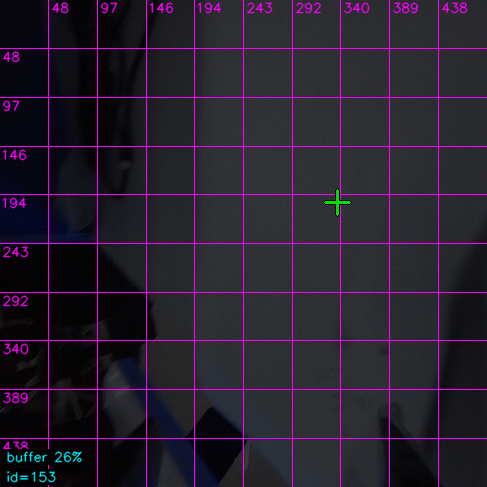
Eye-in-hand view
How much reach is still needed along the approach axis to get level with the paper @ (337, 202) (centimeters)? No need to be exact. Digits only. 10
